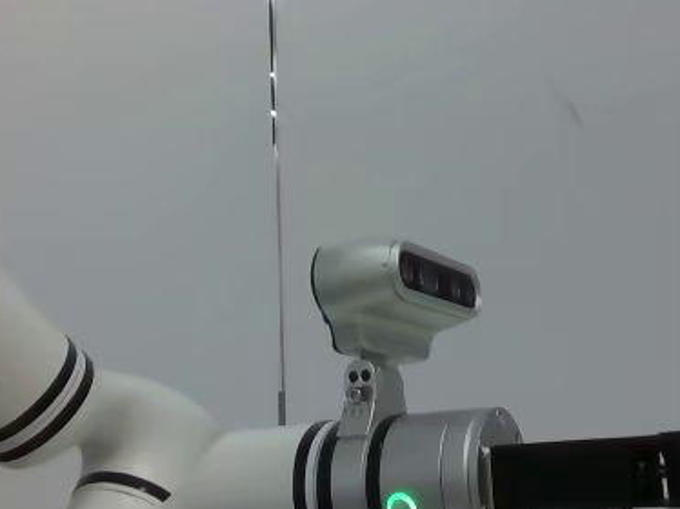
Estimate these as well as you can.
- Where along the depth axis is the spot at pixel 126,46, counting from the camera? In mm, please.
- Maybe 840 mm.
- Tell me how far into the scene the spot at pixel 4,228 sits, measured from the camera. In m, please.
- 0.817 m.
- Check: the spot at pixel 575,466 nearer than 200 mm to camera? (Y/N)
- N
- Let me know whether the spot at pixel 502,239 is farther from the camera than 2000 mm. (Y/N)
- N
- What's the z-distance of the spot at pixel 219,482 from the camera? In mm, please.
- Maybe 525 mm.
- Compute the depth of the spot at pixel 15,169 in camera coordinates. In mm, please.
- The camera is 822 mm from the spot at pixel 15,169.
